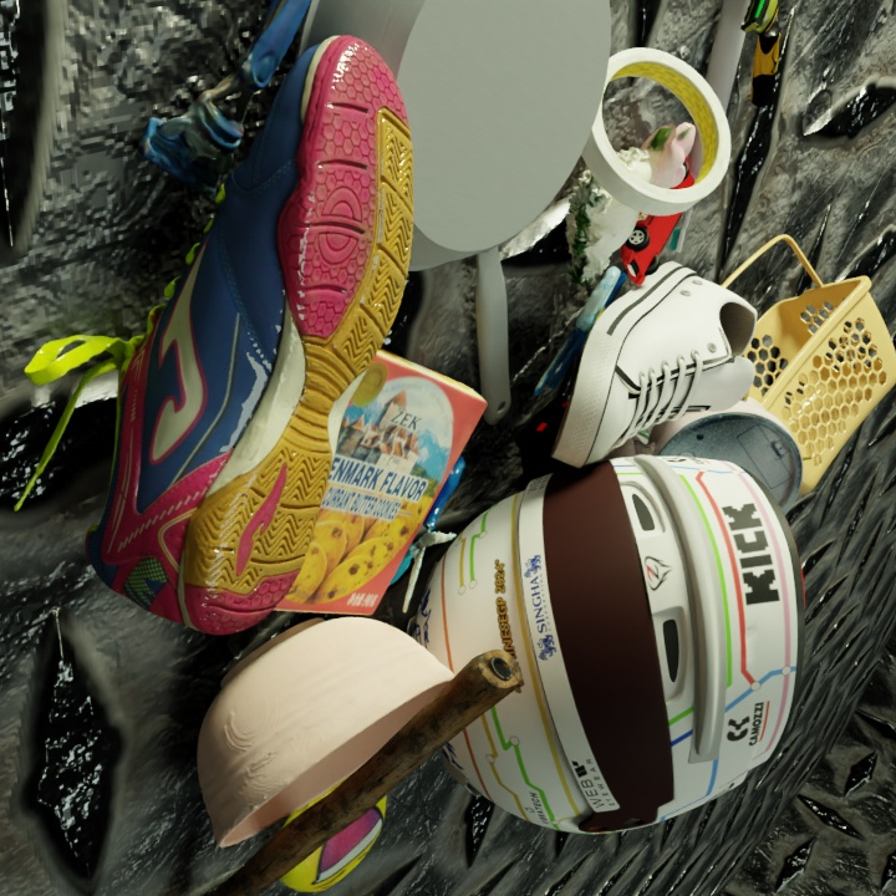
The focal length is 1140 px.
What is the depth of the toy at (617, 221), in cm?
69.6
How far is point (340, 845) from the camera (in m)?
0.78
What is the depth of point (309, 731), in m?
0.60
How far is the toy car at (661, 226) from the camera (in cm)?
75.7
